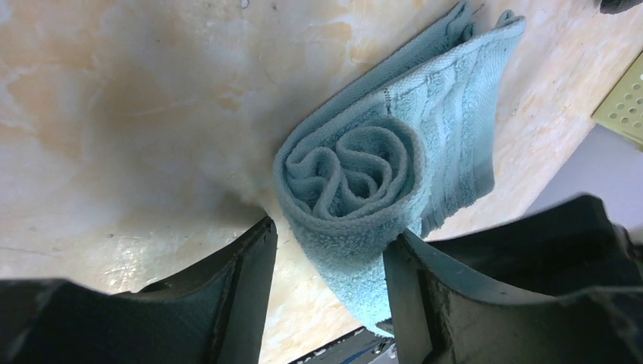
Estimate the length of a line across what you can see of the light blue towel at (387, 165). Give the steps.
Actual size ~ 12.7 cm
Edges: (317, 268), (478, 35)
Apparent size = sqrt((478 - 317)**2 + (268 - 35)**2) = 283 px
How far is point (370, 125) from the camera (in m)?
0.133
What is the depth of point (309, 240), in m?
0.124
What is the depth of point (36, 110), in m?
0.074
